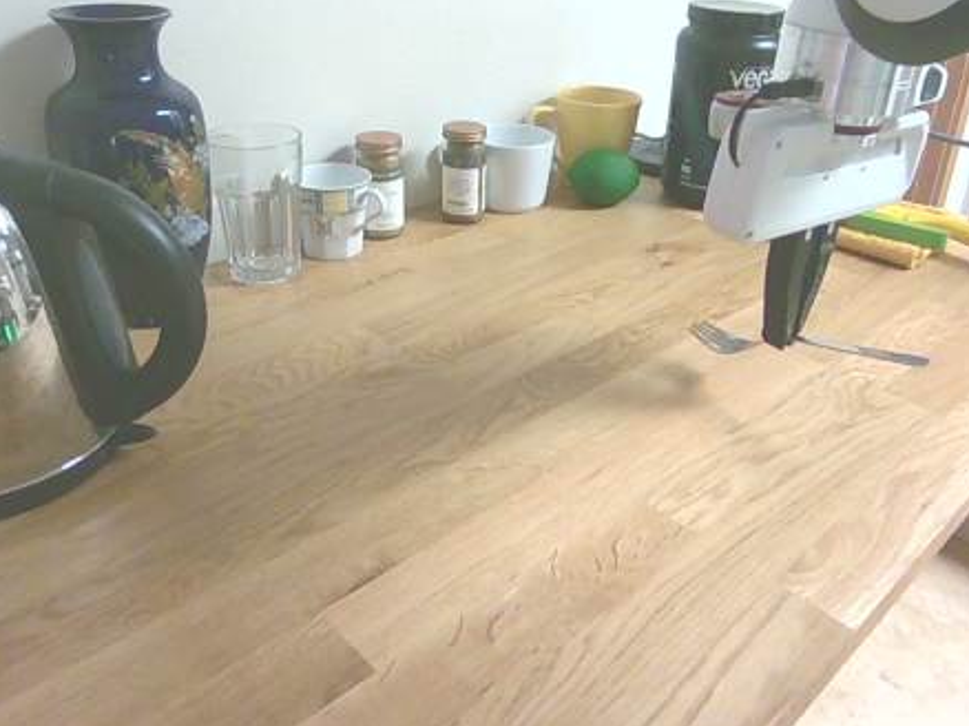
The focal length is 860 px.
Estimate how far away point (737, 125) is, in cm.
50.9
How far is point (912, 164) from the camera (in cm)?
62.5
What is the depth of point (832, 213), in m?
0.60
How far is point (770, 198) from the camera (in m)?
0.53
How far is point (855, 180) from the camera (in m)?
0.58
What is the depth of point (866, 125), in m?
0.55
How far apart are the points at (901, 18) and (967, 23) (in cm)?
2.8
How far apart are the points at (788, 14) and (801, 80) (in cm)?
4.7
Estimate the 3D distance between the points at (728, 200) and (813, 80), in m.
0.09
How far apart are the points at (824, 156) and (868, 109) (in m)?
0.04
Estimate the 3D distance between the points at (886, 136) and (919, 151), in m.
0.04
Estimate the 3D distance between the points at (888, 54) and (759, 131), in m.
0.10
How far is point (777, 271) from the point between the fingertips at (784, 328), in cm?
5.2
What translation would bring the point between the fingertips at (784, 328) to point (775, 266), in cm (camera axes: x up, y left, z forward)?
4.5, 1.4, -2.6
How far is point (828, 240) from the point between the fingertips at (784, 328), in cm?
7.4
